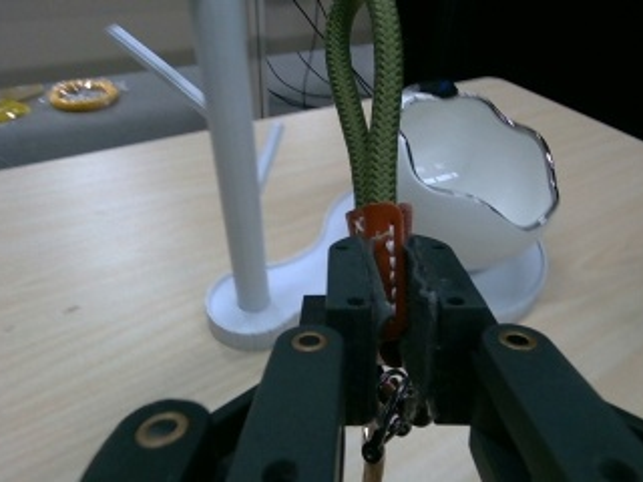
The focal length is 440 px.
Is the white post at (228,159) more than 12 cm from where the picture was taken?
Yes

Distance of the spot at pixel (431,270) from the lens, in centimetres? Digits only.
8.5

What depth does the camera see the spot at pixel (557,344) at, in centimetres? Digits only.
28.0

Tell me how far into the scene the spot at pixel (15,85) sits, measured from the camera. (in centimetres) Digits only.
133.8

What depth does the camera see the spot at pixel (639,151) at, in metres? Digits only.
0.526

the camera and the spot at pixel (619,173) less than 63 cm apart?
Yes

